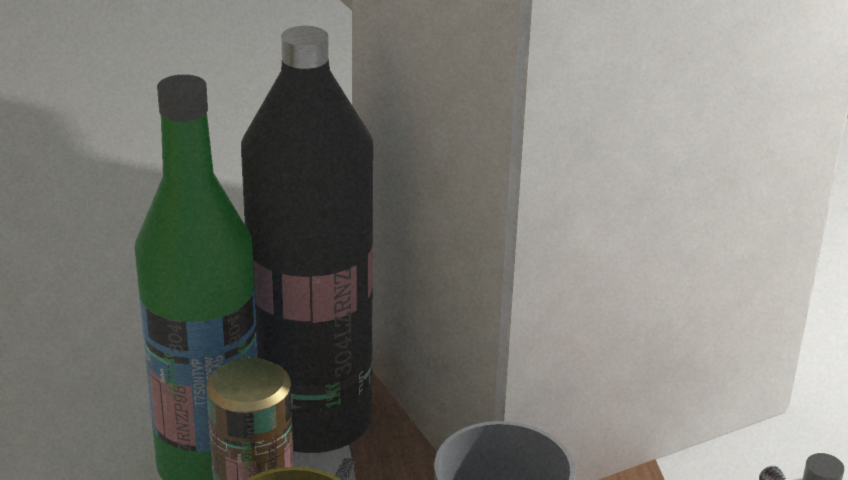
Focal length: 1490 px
Nearer to camera: pixel [349, 81], or the bottle @ [190, 283]?
bottle @ [190, 283]
What distance separates pixel [574, 414] from the camera (mm)? Number only.
1016
Camera distance of pixel [641, 313] (mm)? Number only.
997
Tell me the distance from the viewpoint to pixel [443, 130]. (in mm) Number only.
948
How far does the camera sit from pixel [824, 270] (mm)? Number only.
1299
What's the depth to pixel [15, 391] (mm)? Number only.
1134
What's the range from the camera to pixel [212, 421] (mm)? Number only.
938
